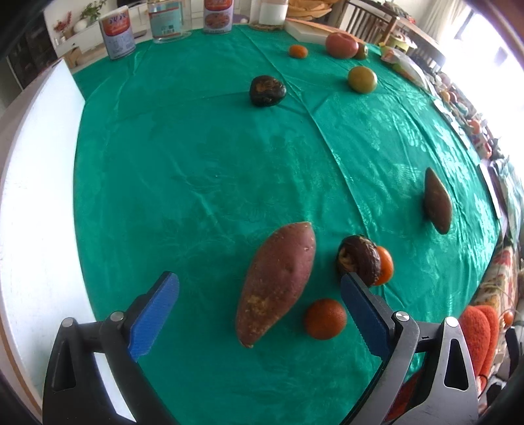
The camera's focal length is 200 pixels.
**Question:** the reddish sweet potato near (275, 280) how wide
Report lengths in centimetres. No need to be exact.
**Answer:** 4

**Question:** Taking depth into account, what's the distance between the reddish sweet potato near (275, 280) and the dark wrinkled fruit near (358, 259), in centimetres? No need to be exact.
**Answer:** 6

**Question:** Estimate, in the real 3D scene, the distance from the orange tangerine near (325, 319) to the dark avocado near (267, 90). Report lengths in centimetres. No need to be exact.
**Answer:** 22

